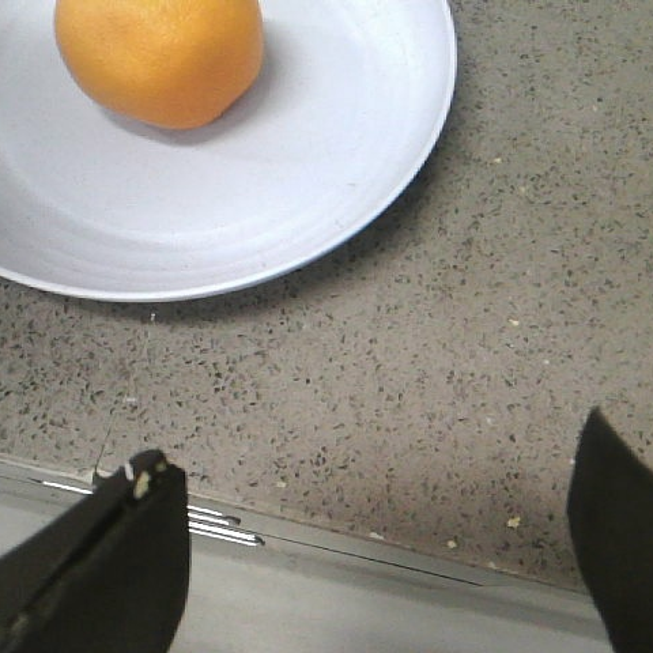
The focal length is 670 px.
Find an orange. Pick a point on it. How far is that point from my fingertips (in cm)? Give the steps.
Where the fingertips would meet: at (379, 494), depth: about 11.7 cm
Orange: at (168, 64), depth: about 23.4 cm
Ahead = object depth - fingertip depth = 23.4 - 11.7 = 11.7 cm
Right of the fingertips: about -7.0 cm
Down from the fingertips: about -11.7 cm
Total distance = sqrt(ahead^2 + right^2 + down^2) = sqrt(11.7^2 + (-7.0)^2 + (-11.7)^2) = 18.0 cm
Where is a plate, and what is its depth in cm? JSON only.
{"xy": [71, 197], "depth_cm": 26.5}
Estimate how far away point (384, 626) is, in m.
0.213
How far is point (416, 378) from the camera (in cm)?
24.3
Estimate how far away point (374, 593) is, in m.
0.216
